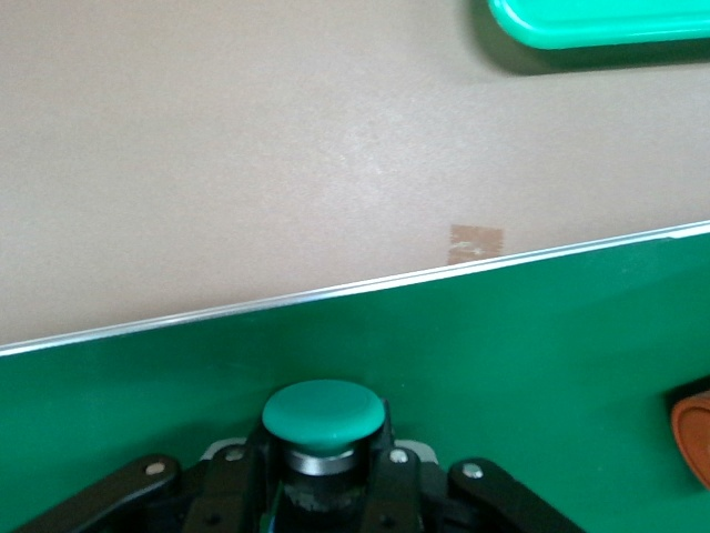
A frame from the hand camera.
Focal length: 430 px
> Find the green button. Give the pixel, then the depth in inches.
(324, 418), 5.2 inches
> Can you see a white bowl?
no
